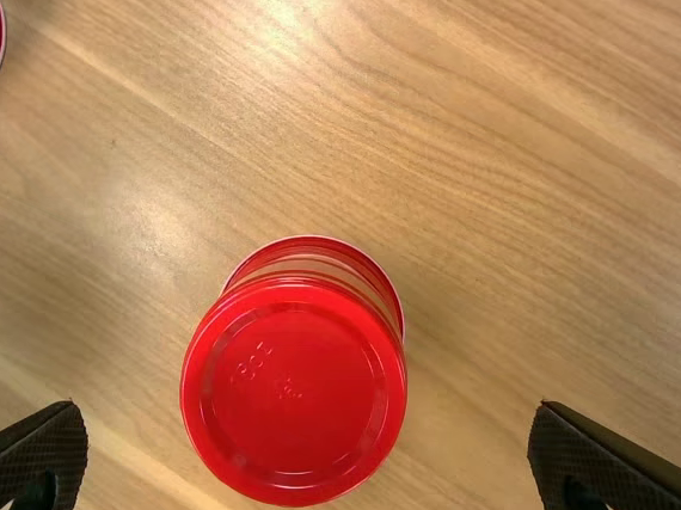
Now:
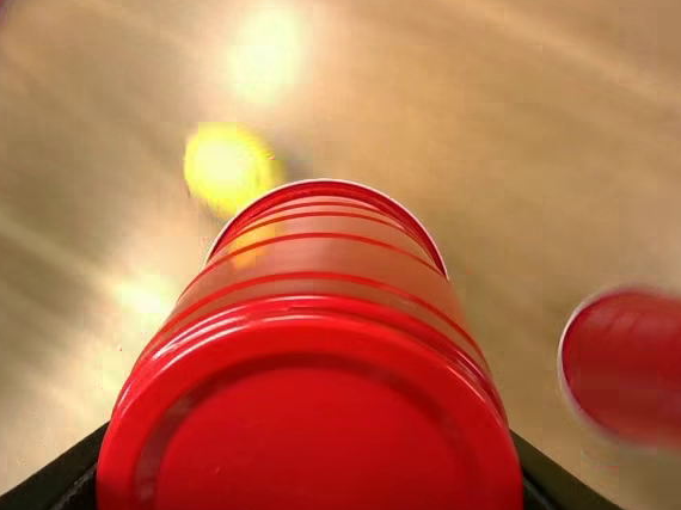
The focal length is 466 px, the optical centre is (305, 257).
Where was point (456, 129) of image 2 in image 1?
[570, 298]
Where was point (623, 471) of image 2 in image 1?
out of view
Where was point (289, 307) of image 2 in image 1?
moved
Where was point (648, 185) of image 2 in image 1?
out of view
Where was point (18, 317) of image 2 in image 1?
hidden
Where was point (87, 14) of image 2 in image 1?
[102, 91]
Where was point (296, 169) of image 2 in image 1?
hidden
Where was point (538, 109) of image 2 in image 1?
[678, 281]
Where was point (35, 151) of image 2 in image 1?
[31, 271]
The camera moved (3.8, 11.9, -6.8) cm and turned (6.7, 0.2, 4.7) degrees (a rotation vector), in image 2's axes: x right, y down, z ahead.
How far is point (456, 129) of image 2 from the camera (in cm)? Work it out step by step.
Match in image 1: (570, 298)
Lens distortion: small
With the camera's turn undone = (570, 298) rotated by (-6.7, -0.2, -4.7) degrees = (576, 331)
Shift in y = 331 - 129 = 202 px
Pixels from centre = 331 - 257 = 74 px
Depth = (focal length * move down - pixels from centre * move ahead) / shift = (466 * 11.9 - 74 * (-6.8)) / 202 = (5545.4 - (-503.2)) / 202 = 6048.6 / 202 = 29.9 cm
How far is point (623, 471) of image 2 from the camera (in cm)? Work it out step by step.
Match in image 1: out of view, so can't triangulate
Depth by eye ≈ 27.1 cm
